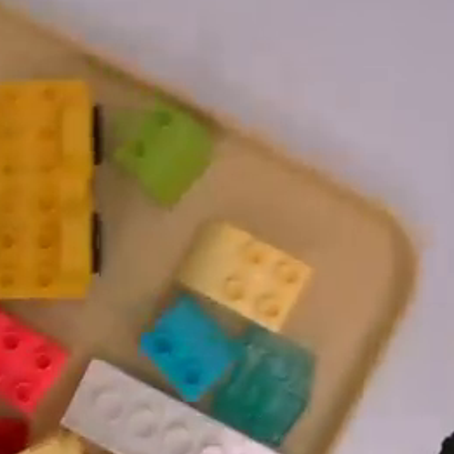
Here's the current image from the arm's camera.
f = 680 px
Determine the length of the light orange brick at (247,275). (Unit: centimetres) 5.0 centimetres
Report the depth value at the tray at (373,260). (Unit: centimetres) 31.0 centimetres
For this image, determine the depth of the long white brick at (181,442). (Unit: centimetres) 29.1 centimetres
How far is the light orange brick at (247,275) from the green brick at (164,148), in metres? 0.066 metres
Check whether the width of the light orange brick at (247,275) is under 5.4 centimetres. yes
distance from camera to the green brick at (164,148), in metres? 0.297 metres
